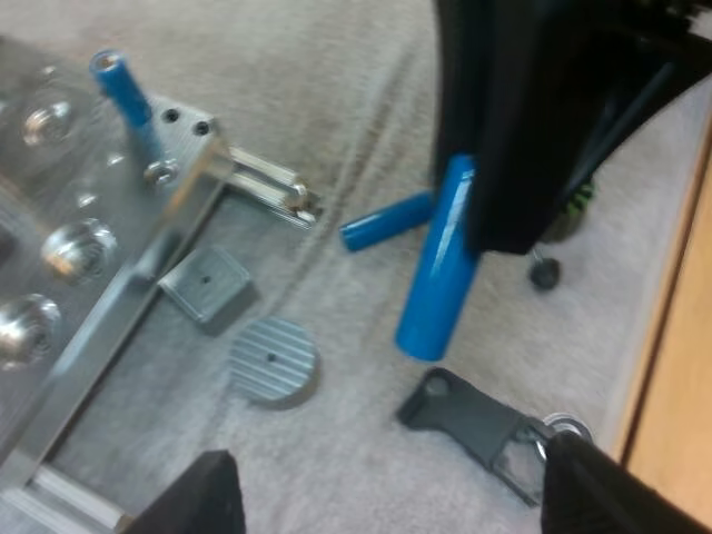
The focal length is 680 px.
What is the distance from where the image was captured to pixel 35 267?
383 millimetres

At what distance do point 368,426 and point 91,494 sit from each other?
0.507 feet

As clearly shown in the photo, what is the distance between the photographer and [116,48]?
20.06 inches

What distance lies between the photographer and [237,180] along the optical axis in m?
0.433

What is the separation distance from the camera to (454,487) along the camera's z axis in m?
0.376

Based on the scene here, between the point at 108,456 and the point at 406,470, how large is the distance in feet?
0.568

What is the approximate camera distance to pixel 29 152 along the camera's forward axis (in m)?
0.411

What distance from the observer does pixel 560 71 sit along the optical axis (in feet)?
0.480

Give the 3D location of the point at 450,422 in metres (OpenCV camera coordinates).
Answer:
(0.045, 0.079, 0.378)

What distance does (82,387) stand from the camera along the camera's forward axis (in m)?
0.383

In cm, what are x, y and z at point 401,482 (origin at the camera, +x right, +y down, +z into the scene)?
(1.8, 11.3, 38.0)

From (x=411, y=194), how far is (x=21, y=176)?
9.34 inches

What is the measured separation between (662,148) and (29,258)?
1.289 ft

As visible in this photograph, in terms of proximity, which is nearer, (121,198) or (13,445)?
(13,445)

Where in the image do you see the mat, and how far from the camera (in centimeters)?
(367, 295), 42.2 centimeters

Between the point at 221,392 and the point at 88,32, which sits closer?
the point at 221,392

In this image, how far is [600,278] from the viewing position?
0.415m

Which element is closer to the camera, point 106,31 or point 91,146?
point 91,146
